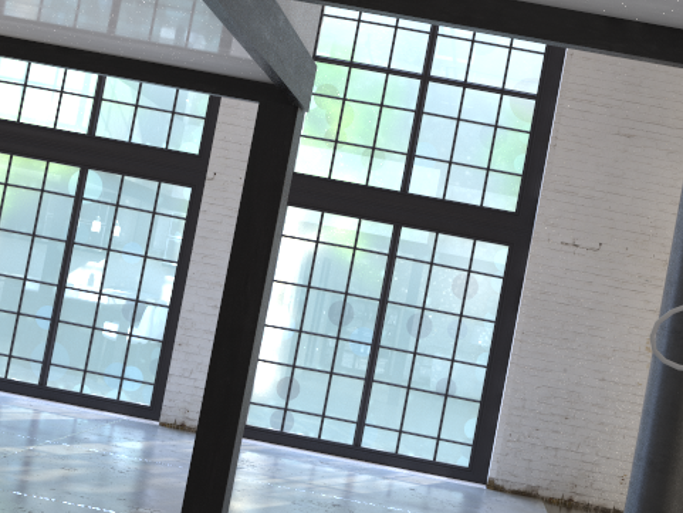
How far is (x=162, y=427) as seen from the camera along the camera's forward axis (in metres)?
11.5

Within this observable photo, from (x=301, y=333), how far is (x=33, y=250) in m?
2.66

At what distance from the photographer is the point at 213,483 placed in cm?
494

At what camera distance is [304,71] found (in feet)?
16.0

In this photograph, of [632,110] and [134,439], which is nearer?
[134,439]

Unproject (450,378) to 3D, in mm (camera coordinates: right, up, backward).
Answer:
(1014, -1131, -11612)

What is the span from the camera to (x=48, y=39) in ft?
16.7

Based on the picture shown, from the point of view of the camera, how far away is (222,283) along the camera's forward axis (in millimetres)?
11549

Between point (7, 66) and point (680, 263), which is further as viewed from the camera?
point (7, 66)

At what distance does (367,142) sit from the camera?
38.7 feet

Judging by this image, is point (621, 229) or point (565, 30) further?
point (621, 229)

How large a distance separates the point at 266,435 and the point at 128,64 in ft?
22.8

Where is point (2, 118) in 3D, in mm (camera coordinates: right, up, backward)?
(-3195, 1300, -12112)

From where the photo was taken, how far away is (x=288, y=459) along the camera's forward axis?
10.8 meters

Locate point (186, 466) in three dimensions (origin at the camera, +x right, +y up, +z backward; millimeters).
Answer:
(-1154, -1574, -9505)

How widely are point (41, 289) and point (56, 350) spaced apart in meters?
0.59

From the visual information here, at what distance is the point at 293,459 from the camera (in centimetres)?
1088

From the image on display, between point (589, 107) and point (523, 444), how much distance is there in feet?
10.1

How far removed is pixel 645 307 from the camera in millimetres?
11147

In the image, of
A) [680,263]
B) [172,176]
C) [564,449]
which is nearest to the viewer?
[680,263]

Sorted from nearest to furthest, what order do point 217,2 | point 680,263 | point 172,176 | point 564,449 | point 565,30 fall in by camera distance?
point 565,30 → point 217,2 → point 680,263 → point 564,449 → point 172,176

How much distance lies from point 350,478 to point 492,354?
6.46 ft

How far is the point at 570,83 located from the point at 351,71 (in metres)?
2.05
